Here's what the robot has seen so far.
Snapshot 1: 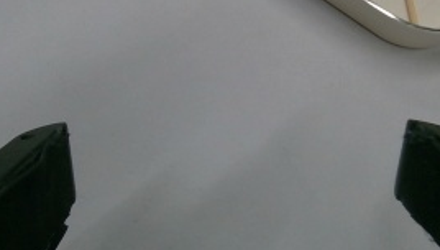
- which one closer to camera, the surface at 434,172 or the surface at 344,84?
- The surface at 434,172.
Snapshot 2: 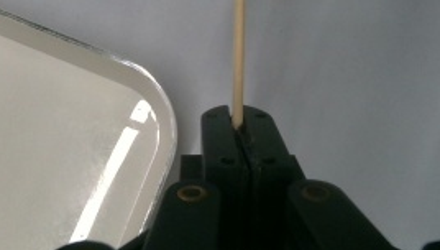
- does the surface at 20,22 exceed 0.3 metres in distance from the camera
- No.
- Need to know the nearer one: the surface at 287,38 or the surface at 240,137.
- The surface at 240,137.
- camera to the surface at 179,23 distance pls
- 0.154 metres.
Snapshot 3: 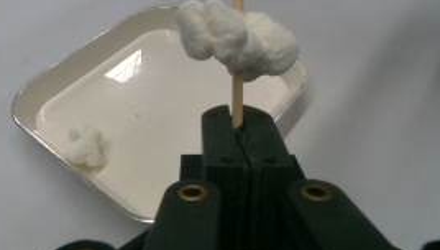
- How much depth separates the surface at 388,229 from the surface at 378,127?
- 0.043 metres.
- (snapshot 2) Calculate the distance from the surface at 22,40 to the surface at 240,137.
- 0.110 metres.
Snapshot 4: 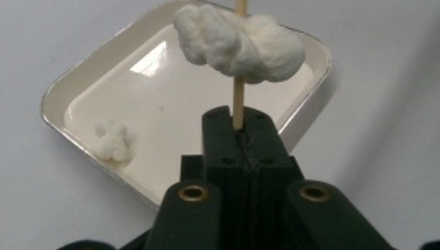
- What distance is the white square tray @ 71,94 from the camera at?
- 0.245 metres.
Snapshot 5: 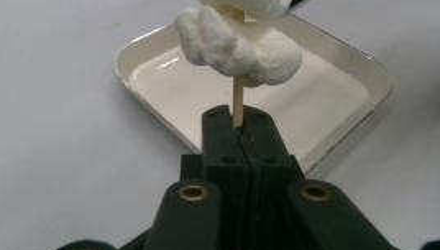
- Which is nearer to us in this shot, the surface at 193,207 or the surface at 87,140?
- The surface at 193,207.
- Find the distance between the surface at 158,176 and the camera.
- 0.202 metres.
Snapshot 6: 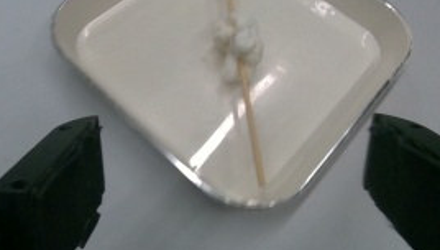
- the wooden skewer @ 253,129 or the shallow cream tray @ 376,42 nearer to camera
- The wooden skewer.
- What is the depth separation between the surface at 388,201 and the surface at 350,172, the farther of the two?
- 0.087 metres.
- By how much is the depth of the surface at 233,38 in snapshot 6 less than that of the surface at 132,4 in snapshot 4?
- 0.136 metres.
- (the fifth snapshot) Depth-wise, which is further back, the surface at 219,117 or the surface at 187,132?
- The surface at 187,132.
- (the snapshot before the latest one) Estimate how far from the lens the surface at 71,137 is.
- 0.214 metres.
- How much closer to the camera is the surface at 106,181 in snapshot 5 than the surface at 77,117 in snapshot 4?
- 0.041 metres.
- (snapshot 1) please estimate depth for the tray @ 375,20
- 0.168 metres.
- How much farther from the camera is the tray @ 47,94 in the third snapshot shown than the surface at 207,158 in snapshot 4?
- 0.155 metres.
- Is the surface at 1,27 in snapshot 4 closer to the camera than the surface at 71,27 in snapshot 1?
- No.
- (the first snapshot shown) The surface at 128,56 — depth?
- 0.161 metres.
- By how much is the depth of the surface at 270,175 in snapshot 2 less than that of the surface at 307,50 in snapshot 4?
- 0.163 metres.
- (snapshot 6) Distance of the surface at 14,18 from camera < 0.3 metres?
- Yes.
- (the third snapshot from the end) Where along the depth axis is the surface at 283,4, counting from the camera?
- 0.298 metres.
